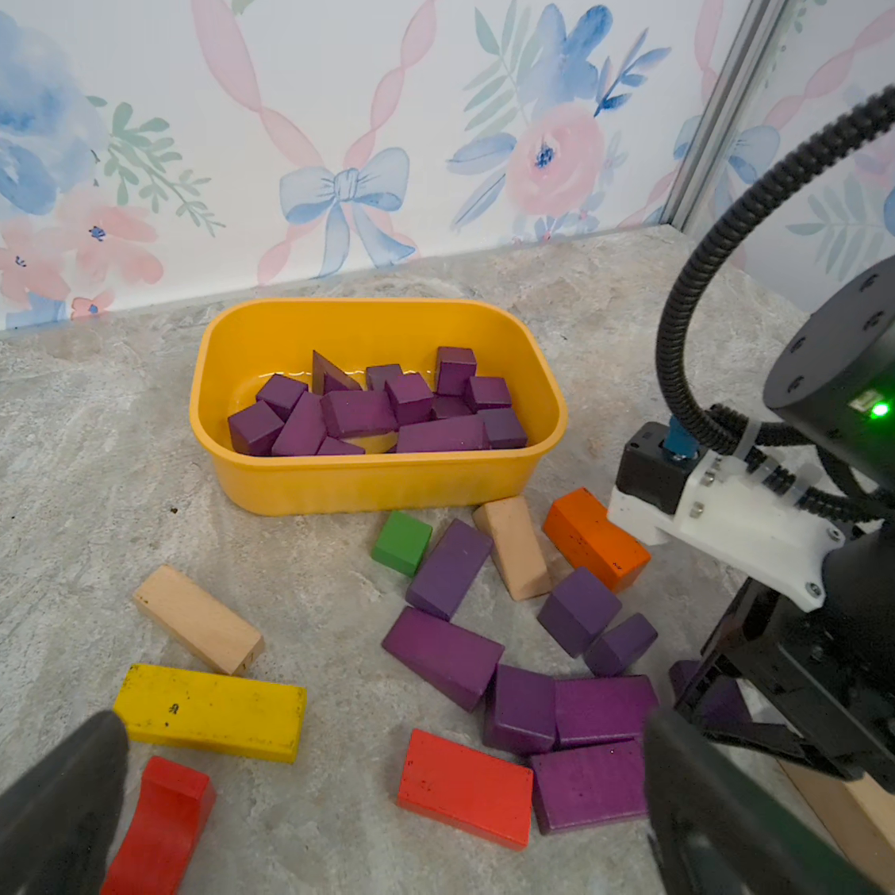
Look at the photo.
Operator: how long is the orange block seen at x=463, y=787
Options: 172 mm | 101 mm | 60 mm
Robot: 60 mm
